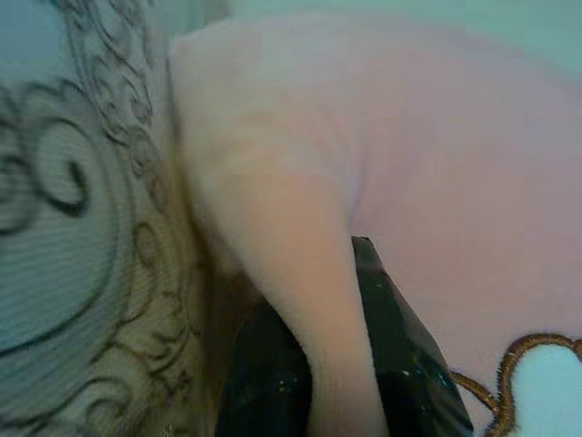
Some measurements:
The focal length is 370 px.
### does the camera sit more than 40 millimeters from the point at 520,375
Yes.

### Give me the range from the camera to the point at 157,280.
85 millimeters.

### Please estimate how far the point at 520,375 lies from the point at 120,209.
104 millimeters.

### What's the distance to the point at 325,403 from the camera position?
57 millimeters.

